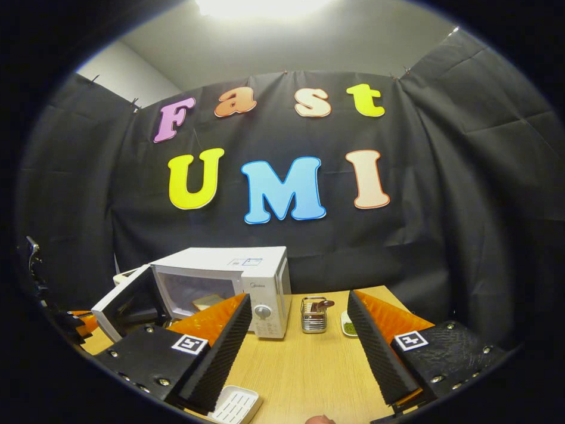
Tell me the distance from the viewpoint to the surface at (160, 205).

Close to 84.5 centimetres.

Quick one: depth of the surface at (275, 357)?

33.3 centimetres.

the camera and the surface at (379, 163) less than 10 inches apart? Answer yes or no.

No.

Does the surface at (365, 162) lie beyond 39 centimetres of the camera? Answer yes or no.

Yes.

